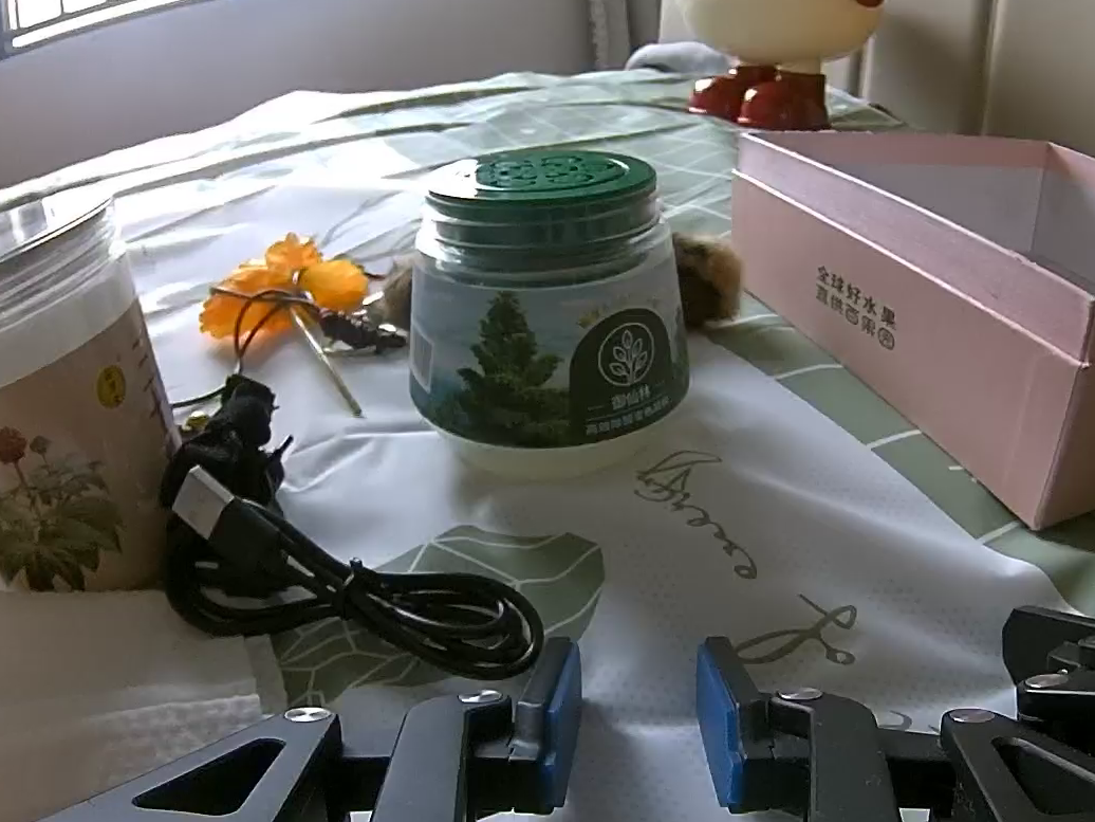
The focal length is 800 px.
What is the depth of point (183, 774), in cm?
7.2
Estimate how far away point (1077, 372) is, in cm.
17.3
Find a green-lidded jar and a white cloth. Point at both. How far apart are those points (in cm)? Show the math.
Green-lidded jar: pixel (552, 315), depth ≈ 19.6 cm
White cloth: pixel (737, 537), depth ≈ 19.9 cm
Gap in the image plane ≈ 7.3 cm
Depth gap = 19.9 − 19.6 = 0.3 cm
Straight-line distance = √(gap in the image plane² + depth gap²) = √(7.3² + 0.3²) = 7.3 cm
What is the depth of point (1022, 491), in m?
0.201
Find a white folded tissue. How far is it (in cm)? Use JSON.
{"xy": [39, 717], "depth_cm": 13.6}
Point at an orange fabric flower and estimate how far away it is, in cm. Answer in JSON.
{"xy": [293, 294], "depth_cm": 30.1}
